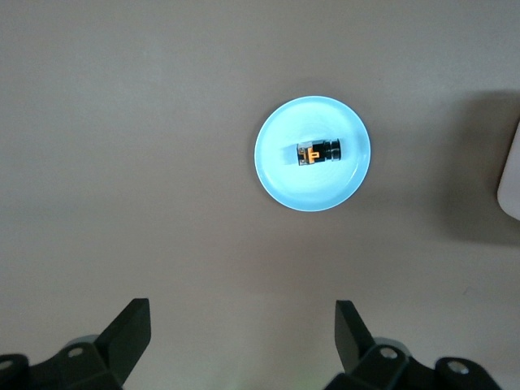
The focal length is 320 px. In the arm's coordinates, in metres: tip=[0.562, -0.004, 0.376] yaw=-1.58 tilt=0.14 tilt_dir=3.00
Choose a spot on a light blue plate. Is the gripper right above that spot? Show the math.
Light blue plate: pixel (317, 187)
Going straight down, the gripper lands at: (260, 183)
Offset right in the image ≈ 0.096 m
Offset up in the image ≈ -0.007 m
Image right, in the arm's axes = (cos(yaw), sin(yaw)) = (cos(-1.58), sin(-1.58)) = (-0.009, -1.000)
Image up, in the arm's axes = (-sin(yaw), cos(yaw)) = (1.000, -0.009)
Move = offset right × image right + offset up × image up = 0.096 × (-0.009, -1.000) + (-0.007) × (1.000, -0.009) = (-0.008, -0.096) m
New position = tip + move = (0.562, -0.004) + (-0.008, -0.096) = (0.554, -0.100) m
Length of the move = √((-0.008)² + (-0.096)²) = 0.096 m
Lined up (within 0.02 m)? 0.096 ≥ 0.02, so no
